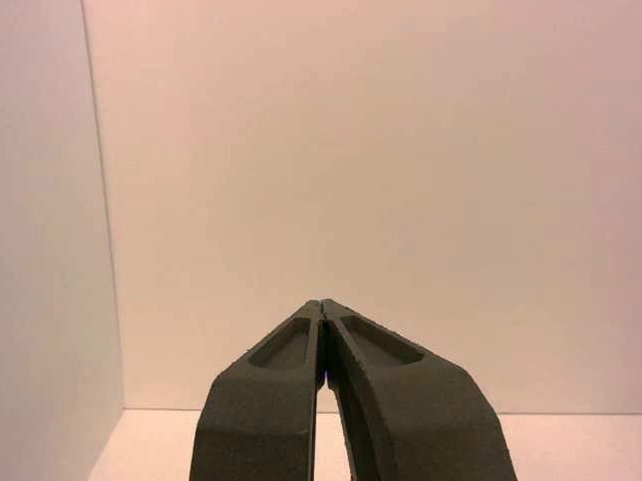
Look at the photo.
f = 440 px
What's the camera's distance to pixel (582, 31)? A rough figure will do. 54 centimetres
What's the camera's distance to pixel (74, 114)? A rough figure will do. 50 centimetres
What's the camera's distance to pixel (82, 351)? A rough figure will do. 53 centimetres
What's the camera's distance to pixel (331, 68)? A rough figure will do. 54 centimetres
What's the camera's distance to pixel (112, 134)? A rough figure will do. 55 centimetres
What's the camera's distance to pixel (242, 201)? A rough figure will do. 59 centimetres
